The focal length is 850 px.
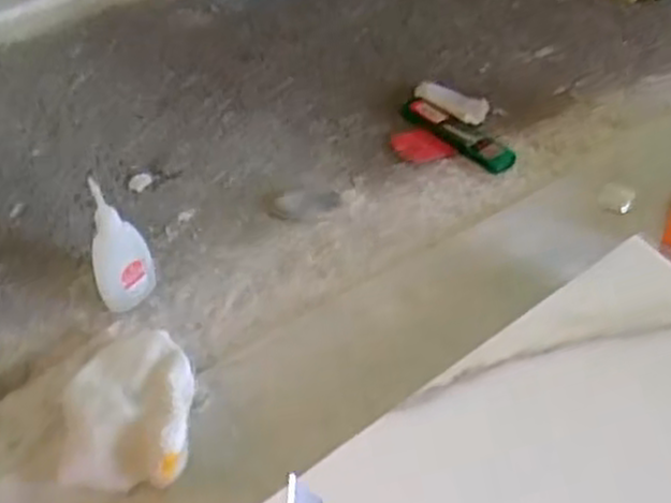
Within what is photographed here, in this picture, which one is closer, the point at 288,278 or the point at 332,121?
the point at 288,278

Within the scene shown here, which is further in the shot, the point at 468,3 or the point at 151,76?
the point at 468,3

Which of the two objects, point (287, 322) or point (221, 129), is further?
point (221, 129)

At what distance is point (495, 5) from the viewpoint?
893 millimetres

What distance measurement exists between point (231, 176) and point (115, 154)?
0.109m

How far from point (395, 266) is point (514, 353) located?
0.139 metres

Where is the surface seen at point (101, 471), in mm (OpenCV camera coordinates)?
(-130, 122, 466)

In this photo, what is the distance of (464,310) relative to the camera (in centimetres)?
56.3

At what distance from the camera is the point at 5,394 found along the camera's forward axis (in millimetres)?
543

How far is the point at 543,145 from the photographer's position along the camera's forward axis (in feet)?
2.380

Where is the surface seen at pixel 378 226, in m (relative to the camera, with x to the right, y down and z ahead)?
(0.033, -0.019, 0.648)

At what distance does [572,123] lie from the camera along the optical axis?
0.744 metres

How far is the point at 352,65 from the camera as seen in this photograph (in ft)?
2.703

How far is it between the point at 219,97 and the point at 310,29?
14.6 centimetres

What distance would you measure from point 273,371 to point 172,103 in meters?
0.332

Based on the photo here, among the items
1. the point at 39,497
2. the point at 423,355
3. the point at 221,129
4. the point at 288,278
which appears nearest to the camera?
the point at 39,497

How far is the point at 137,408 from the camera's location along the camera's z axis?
0.489 meters

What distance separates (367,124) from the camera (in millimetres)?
751

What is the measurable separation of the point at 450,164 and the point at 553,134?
103 millimetres

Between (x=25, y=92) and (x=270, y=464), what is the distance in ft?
1.573

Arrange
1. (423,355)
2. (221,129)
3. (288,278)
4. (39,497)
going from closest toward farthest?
1. (39,497)
2. (423,355)
3. (288,278)
4. (221,129)

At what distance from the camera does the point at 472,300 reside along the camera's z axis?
1.862 ft

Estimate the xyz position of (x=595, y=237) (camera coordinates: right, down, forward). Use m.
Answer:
(0.183, -0.010, 0.607)
